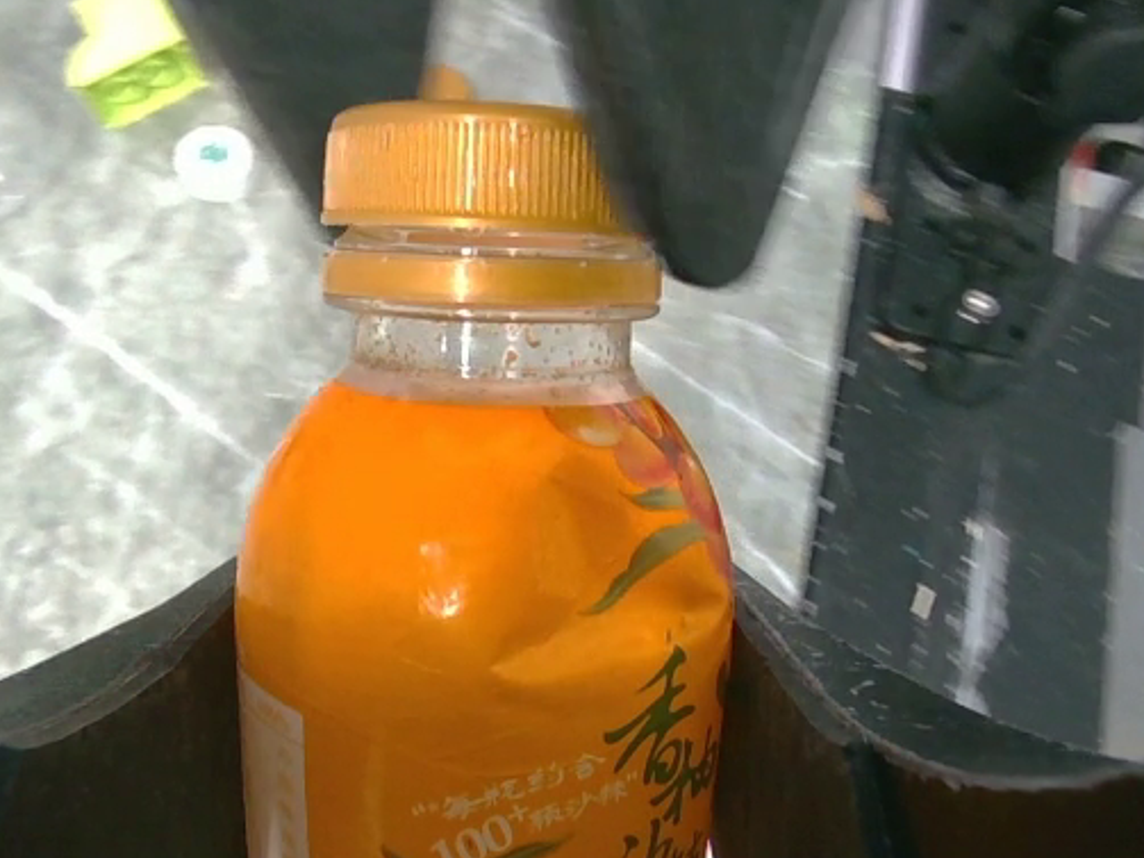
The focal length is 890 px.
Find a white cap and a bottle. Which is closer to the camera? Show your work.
White cap: pixel (214, 153), depth ~ 37.8 cm
Bottle: pixel (483, 604), depth ~ 8.7 cm
Compare the depths: 8.7 < 37.8
Closer to the camera: bottle
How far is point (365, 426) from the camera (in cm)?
9.5
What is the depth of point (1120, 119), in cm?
30.0
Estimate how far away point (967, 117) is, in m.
0.350
